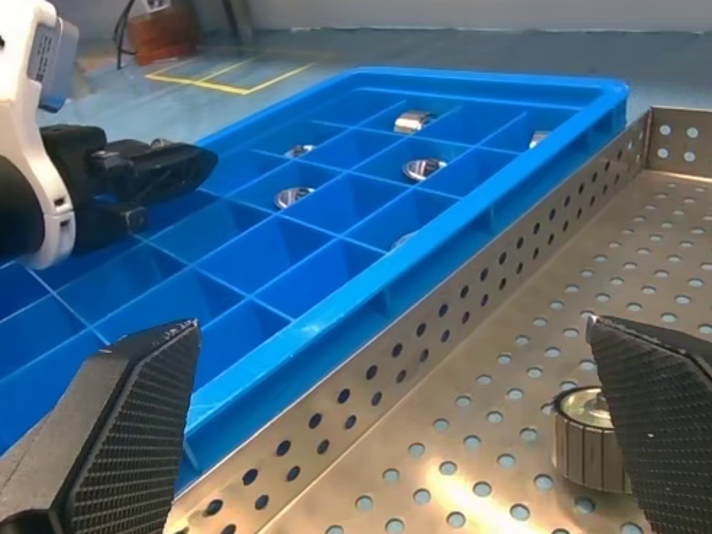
> camera to point (x=73, y=234) distance pls
Give it in millimeters. Digits only.
264
> camera to point (x=490, y=393) distance pls
Give it in millimeters. Digits only.
246
> camera to point (x=302, y=142) distance pls
Give it in millimeters. Digits only.
452
> camera to point (x=342, y=108) distance pls
Give it in millimeters. Digits only.
476
> camera to point (x=163, y=81) distance pls
Give it in millimeters. Digits only.
899
> camera to point (x=15, y=64) distance pls
Give it in millimeters. Digits only.
226
> I'd like to know the distance between point (x=342, y=108) and point (x=490, y=393). Give it in millimeters. Digits only.
303
